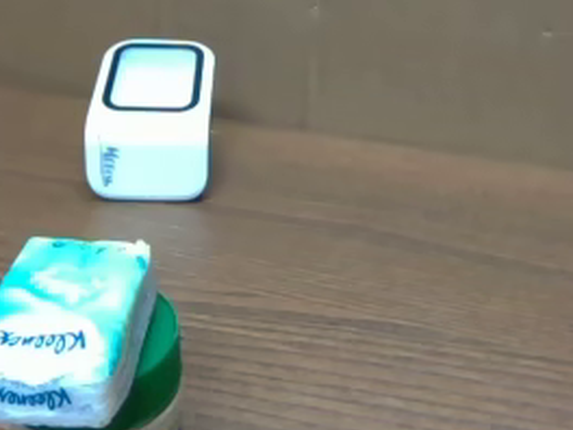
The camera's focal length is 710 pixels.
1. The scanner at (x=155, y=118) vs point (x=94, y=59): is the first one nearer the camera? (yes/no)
yes
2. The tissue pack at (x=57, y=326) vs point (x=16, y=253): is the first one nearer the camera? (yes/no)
yes
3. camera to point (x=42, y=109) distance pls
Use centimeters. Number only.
67.7
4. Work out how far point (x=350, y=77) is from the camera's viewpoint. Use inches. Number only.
24.6
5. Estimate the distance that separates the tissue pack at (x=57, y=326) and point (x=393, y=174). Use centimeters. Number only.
39.9
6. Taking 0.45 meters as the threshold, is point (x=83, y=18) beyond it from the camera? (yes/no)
yes
